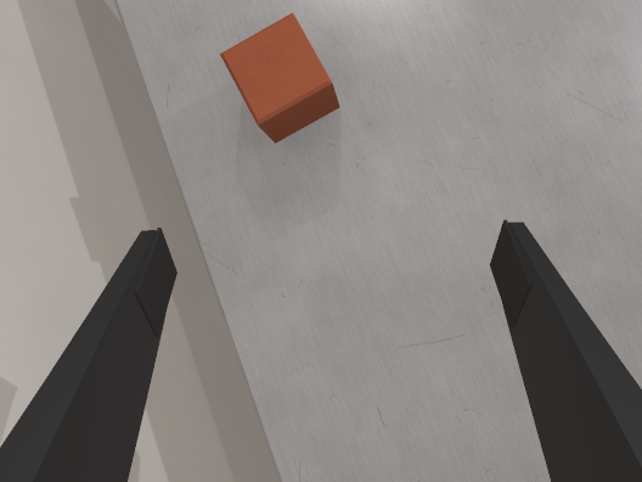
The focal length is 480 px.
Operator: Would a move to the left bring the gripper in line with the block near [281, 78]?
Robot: yes
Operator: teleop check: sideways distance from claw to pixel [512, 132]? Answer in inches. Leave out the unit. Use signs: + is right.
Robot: 2.9
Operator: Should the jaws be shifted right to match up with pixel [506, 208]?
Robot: yes
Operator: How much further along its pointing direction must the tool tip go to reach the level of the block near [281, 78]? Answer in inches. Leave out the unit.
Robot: 3.1
